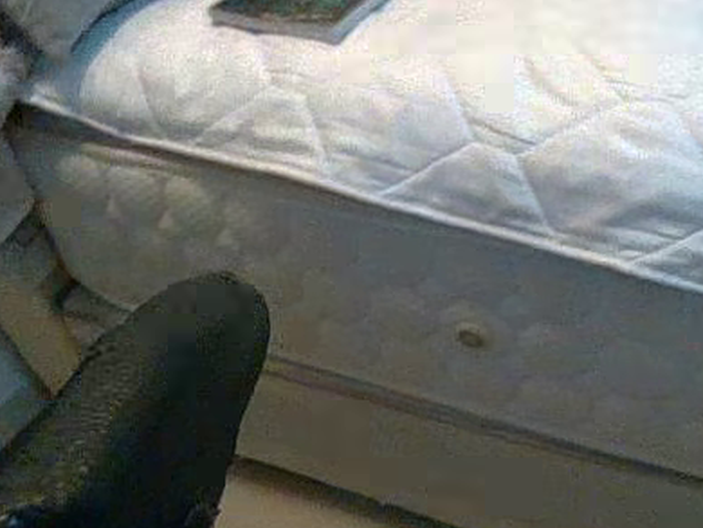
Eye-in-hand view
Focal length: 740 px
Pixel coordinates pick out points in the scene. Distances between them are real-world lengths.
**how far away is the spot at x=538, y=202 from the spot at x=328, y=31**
roughly 247mm

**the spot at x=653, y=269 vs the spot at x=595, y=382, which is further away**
the spot at x=595, y=382

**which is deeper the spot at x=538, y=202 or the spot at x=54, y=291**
the spot at x=54, y=291

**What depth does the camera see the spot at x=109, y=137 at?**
roughly 686mm

